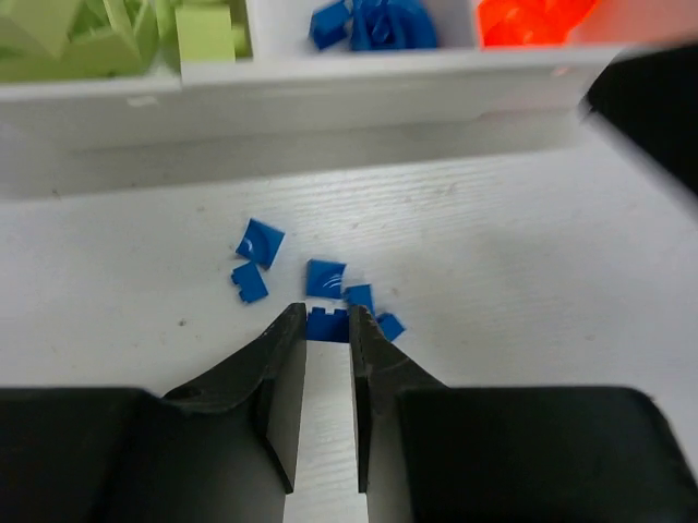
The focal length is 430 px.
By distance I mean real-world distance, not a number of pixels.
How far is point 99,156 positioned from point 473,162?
6.58 inches

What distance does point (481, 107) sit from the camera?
7.38 inches

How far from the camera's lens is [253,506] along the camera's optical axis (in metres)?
0.068

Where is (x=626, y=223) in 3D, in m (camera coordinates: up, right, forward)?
(0.023, 0.143, 0.220)

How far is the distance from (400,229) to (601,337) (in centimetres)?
11.7

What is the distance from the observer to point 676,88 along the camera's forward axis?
0.077m

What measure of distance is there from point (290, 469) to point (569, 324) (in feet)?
0.558

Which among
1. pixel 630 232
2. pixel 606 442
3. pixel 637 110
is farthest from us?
pixel 630 232

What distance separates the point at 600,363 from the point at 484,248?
84mm

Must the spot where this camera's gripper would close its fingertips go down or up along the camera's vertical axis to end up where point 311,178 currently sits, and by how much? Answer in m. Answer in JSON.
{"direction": "up", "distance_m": 0.056}

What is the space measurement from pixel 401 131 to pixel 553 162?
80mm

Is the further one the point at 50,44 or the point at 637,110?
the point at 50,44

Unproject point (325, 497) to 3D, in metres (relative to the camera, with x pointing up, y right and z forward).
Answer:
(-0.100, -0.011, 0.184)

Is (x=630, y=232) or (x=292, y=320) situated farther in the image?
(x=630, y=232)

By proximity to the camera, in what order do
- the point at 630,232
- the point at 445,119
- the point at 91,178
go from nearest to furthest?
the point at 91,178 → the point at 445,119 → the point at 630,232

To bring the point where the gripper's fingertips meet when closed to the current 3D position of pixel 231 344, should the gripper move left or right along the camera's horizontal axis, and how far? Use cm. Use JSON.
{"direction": "left", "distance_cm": 4.5}

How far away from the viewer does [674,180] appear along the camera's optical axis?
0.263 ft

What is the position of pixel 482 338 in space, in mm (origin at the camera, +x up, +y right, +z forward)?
(-33, 62, 202)

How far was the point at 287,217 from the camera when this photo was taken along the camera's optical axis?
0.619 ft

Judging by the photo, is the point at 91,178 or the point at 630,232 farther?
the point at 630,232

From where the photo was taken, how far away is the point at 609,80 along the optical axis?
0.085 metres

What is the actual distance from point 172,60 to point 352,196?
3.77 inches

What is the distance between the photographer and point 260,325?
0.184m

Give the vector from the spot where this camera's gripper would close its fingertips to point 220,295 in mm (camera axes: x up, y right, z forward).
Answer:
(4, -50, 32)

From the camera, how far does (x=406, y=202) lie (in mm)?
199

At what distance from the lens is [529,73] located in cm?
15.1

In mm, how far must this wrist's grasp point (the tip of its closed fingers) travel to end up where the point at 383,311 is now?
49
